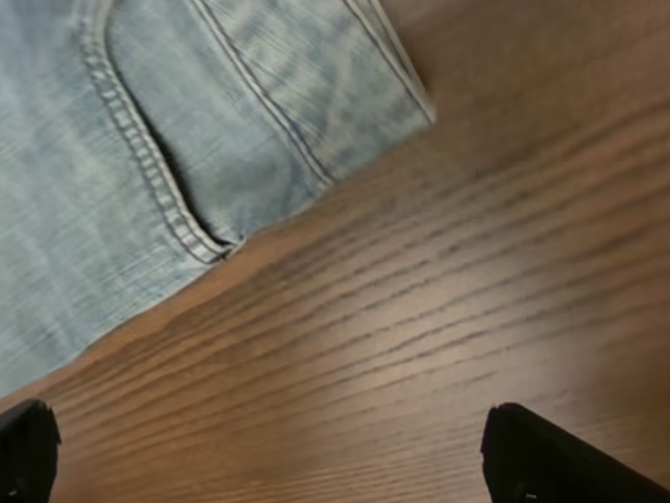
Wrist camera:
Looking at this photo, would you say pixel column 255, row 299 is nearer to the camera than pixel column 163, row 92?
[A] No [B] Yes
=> [A] No
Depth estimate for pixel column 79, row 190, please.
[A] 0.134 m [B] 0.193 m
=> [B] 0.193 m
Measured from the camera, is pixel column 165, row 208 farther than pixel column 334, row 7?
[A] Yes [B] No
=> [A] Yes
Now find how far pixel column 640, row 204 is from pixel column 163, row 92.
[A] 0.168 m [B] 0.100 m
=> [A] 0.168 m
